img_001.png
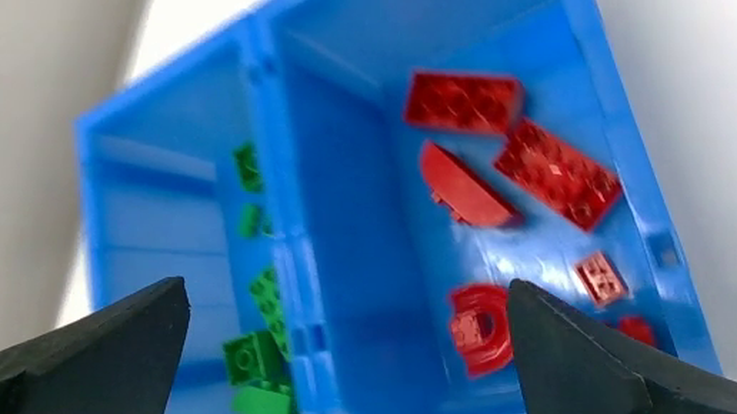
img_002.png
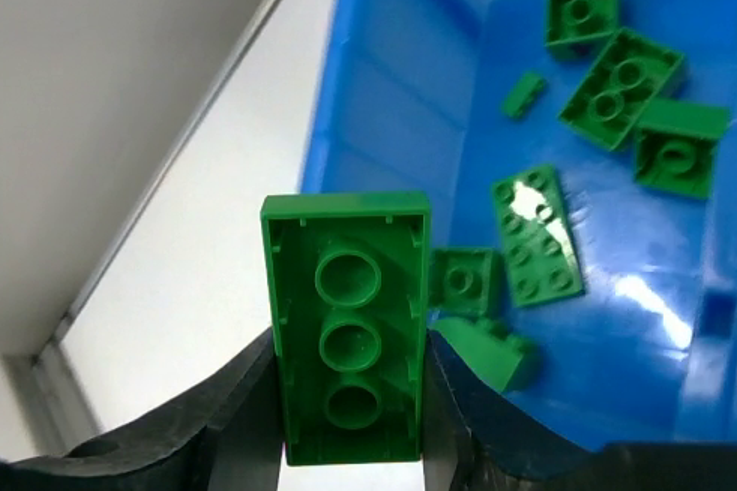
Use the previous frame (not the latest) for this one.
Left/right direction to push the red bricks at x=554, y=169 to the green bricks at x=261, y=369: left.
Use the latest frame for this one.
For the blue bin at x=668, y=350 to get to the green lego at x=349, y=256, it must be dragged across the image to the left.
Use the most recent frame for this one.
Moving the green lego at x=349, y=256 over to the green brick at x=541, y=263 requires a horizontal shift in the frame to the right.
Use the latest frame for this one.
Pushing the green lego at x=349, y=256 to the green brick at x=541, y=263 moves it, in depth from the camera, farther
